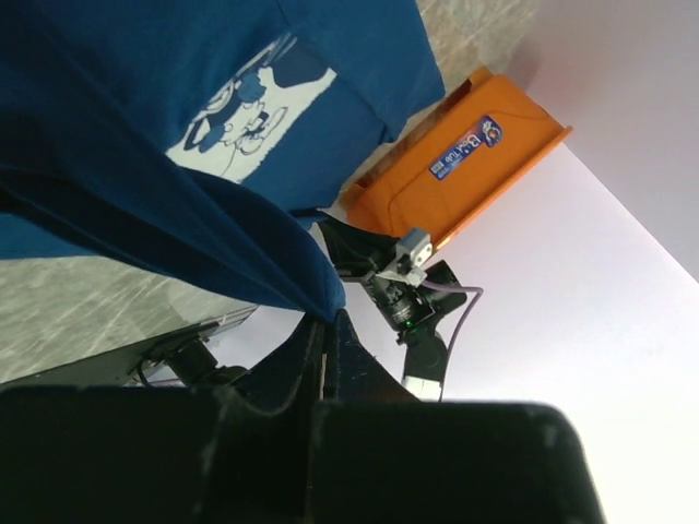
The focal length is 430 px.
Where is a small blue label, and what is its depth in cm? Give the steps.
Location: (486, 131)
Opposite edges: (436, 178), (497, 123)
Apparent size = √((497 − 436)² + (178 − 123)²) = 82 px
Real size ≈ 12.2 cm
Depth = focal length × real size / apparent size = 430 × 12.2 / 82 = 64.0 cm
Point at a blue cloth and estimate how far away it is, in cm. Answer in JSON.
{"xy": [265, 95], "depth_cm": 29.0}
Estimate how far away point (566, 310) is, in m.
0.870
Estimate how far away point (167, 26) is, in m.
0.180
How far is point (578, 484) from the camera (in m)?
0.030
